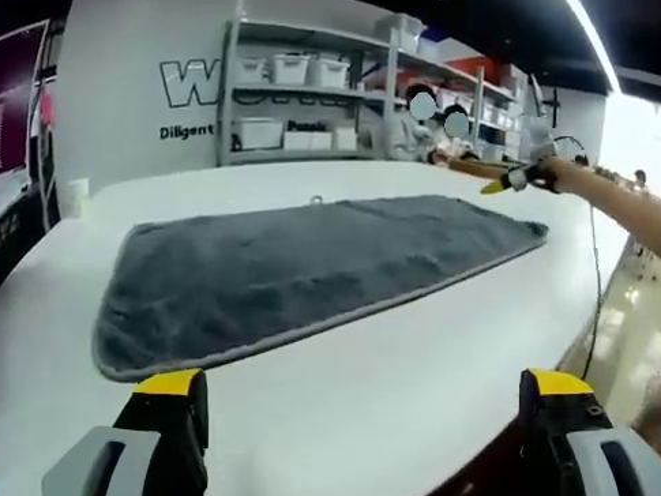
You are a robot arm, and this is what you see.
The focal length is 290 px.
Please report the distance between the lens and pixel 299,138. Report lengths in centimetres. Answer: 246.3cm from the camera.
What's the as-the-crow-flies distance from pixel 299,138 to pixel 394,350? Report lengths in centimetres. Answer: About 251.4cm.
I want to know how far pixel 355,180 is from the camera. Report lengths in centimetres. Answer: Depth: 86.7cm.
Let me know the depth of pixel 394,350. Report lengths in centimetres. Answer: 21.0cm.
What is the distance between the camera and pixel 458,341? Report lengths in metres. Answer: 0.216m or so.
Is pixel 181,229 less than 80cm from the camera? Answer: Yes
